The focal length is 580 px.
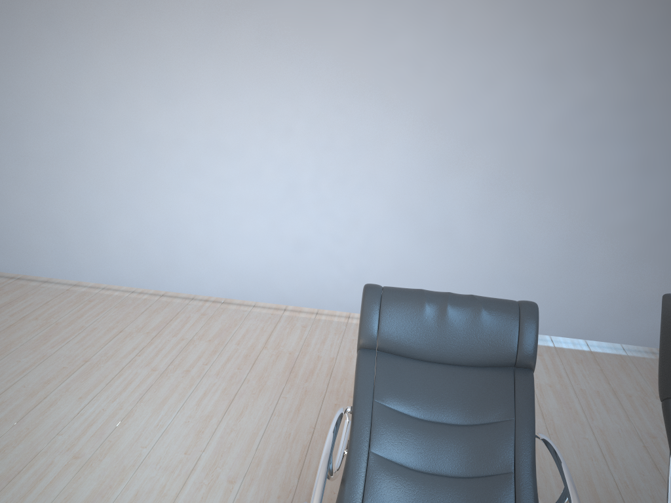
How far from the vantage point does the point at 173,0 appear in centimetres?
391

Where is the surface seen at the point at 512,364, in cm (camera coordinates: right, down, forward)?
(71, 45, 234)

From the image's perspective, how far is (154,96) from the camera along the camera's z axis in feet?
13.6

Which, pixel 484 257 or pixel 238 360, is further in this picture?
pixel 484 257

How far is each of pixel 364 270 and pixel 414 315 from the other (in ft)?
6.21

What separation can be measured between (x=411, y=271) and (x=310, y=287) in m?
0.78

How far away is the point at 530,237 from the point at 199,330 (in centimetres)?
240

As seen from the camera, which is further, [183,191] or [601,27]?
[183,191]

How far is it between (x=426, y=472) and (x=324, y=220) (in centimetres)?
239

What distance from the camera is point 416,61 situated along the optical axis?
380 centimetres

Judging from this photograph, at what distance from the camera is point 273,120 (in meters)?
4.06

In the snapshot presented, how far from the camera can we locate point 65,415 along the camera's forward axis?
3.07 meters

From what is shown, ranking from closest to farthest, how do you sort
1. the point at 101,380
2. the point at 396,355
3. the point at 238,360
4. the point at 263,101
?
1. the point at 396,355
2. the point at 101,380
3. the point at 238,360
4. the point at 263,101

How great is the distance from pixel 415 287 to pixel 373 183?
2.71ft

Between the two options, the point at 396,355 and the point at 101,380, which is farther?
the point at 101,380

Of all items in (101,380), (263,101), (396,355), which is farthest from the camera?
(263,101)

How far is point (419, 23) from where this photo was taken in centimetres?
373

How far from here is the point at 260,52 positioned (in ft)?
12.9

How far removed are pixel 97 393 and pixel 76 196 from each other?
1.83 metres

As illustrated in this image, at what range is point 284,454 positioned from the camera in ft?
9.42

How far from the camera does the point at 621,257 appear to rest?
13.1ft

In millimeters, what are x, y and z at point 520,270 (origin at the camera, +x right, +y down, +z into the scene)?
(1312, 132, 4118)

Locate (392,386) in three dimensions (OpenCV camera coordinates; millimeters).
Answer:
(224, 532, 2296)
